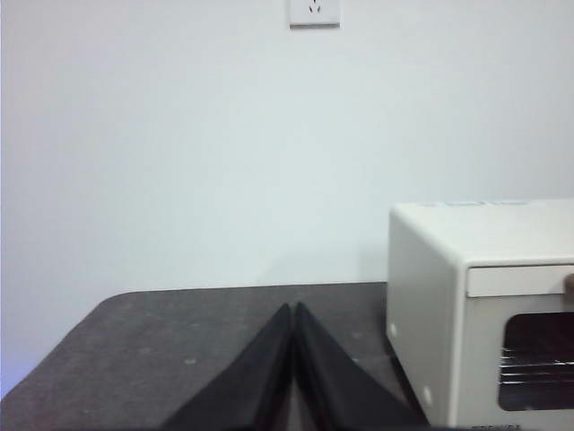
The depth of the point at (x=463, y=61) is 721 mm.
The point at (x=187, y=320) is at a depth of 672 mm.
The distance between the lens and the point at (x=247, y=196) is 761 mm.
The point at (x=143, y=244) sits 771 mm from the camera.
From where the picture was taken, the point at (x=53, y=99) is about 710 mm away.
